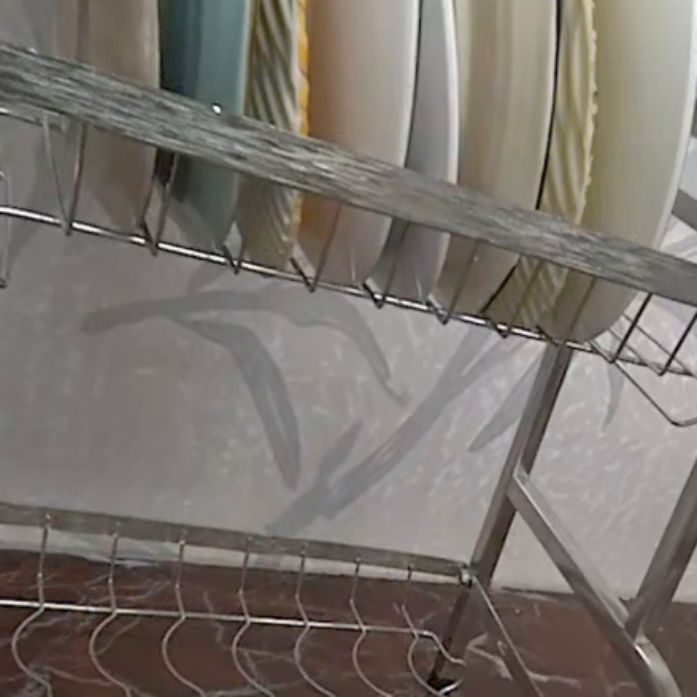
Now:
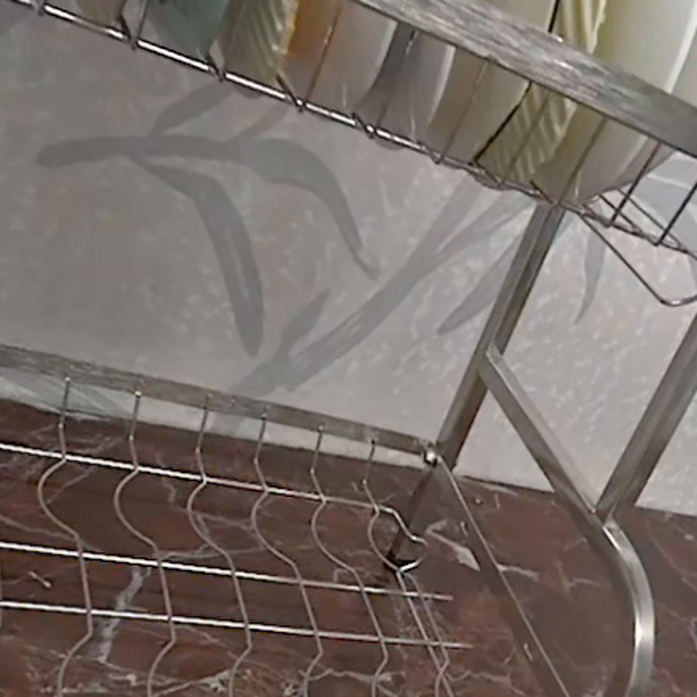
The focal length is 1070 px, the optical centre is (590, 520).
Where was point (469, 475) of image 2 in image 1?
[507, 587]
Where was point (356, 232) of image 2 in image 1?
[384, 363]
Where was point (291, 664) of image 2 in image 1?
out of view
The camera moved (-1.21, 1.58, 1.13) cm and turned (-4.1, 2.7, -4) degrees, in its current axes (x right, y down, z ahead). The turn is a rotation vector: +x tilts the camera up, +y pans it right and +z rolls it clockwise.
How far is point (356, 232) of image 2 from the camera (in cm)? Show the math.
In image 1: (384, 363)
Lens distortion: small, but non-square pixels can throw off triangulation
Depth by eye ≈ 72.2 cm
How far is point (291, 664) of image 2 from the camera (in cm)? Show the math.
In image 1: out of view, so can't triangulate
Depth by eye ≈ 56.4 cm
